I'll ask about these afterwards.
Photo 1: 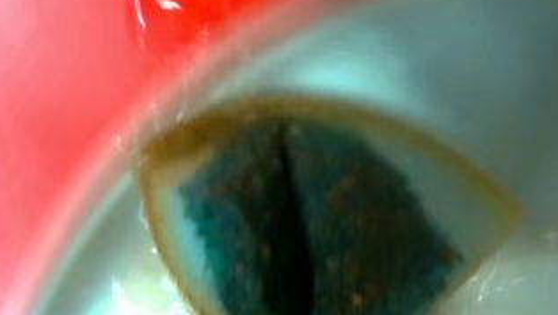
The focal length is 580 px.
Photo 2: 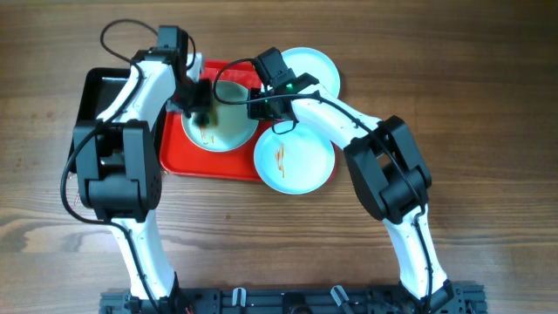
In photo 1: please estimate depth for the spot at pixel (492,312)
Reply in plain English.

Along the camera's viewing axis, the spot at pixel (492,312) is 11.3 centimeters out.

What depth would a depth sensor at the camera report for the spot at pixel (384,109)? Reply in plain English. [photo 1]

Relative to the camera, the spot at pixel (384,109) sits at a depth of 9.9 centimeters.

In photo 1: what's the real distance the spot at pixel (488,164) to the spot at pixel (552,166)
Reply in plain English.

Taking depth into account, the spot at pixel (488,164) and the spot at pixel (552,166) are 1.3 centimeters apart.

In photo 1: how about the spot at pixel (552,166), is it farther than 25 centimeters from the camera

No

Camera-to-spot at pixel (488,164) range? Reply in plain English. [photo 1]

The estimated depth of the spot at pixel (488,164) from the camera is 10.5 centimeters.

